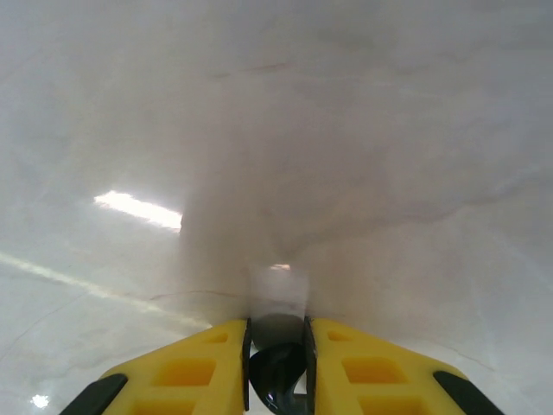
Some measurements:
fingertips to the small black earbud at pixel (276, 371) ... 0.9 centimetres.
